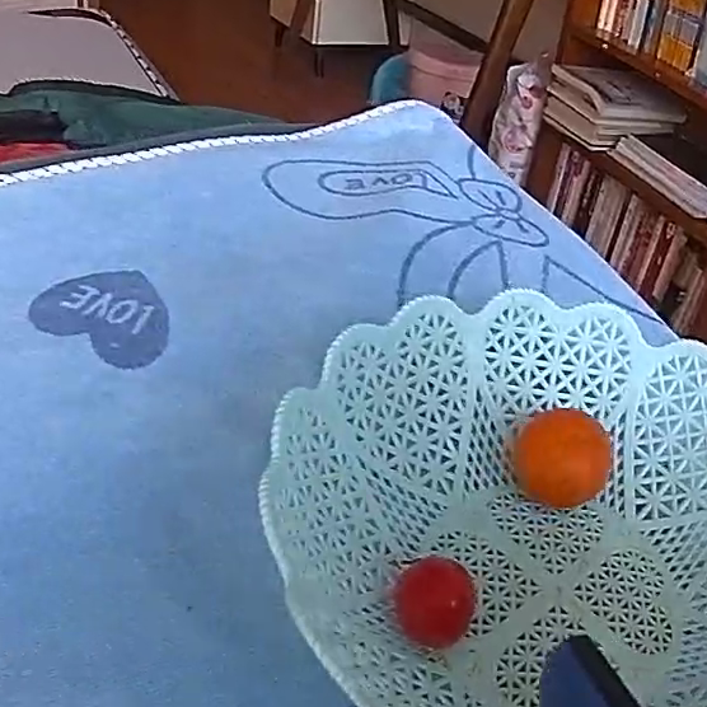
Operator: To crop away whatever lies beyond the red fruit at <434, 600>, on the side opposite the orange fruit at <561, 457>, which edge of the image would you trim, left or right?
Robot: Left.
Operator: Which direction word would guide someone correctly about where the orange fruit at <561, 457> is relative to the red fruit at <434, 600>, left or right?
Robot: Right.
